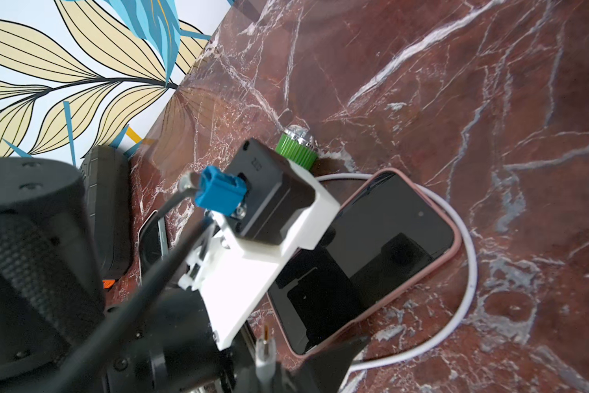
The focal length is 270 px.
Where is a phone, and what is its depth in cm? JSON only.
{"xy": [392, 237], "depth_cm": 18.9}
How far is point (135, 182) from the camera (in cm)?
56.8
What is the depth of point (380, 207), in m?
0.20
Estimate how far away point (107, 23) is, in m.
0.43
